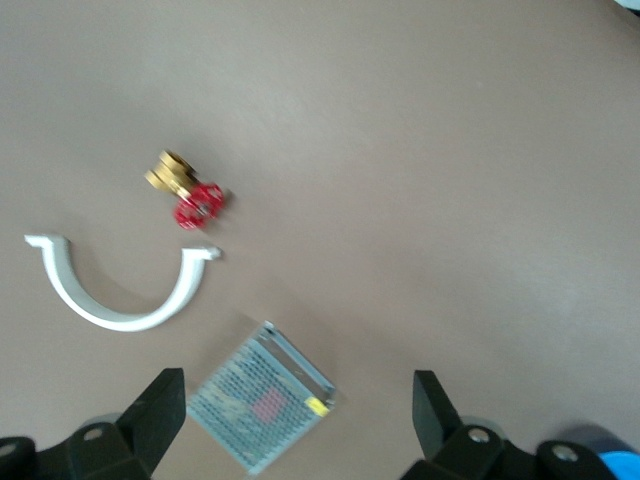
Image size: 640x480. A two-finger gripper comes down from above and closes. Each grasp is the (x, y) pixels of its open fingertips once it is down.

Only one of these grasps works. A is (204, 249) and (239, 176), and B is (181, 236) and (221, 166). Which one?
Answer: B

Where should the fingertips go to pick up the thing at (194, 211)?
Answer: [[189, 238], [220, 170]]

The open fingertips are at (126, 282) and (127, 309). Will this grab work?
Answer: No

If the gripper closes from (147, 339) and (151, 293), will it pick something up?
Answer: Yes

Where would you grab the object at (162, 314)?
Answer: [[128, 306], [129, 333]]

